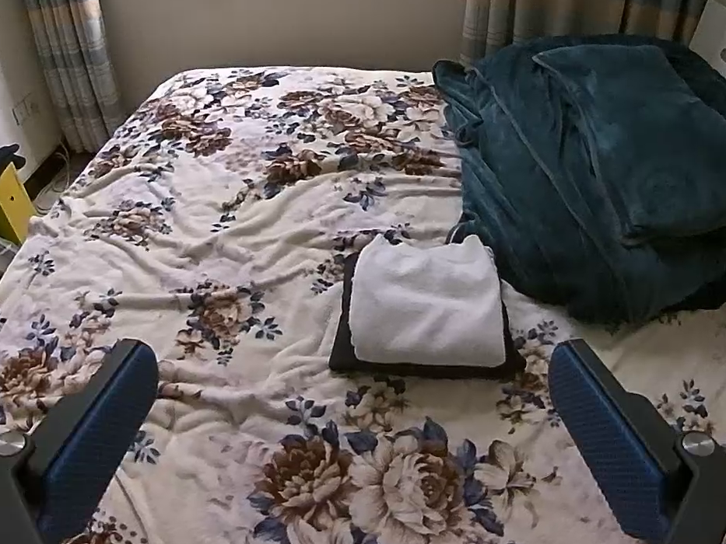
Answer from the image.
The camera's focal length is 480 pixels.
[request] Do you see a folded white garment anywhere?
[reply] yes
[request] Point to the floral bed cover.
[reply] 222,219
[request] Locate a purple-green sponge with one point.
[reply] not in frame
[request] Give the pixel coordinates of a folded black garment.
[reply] 343,347
